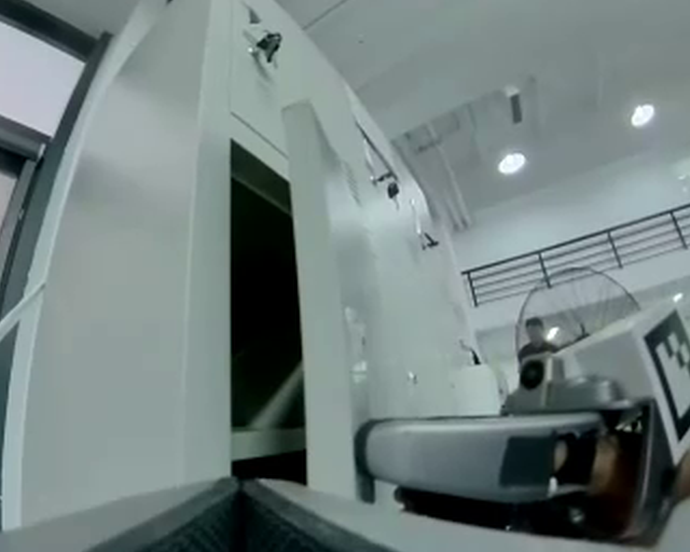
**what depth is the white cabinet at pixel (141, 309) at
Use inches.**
6.5 inches

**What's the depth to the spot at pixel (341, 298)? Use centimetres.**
15.1 centimetres

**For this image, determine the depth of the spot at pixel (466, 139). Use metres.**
5.028 metres

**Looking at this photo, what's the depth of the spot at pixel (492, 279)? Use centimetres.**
631.0 centimetres

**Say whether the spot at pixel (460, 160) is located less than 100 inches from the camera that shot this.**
no

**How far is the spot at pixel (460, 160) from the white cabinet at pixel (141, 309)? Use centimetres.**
590.8 centimetres

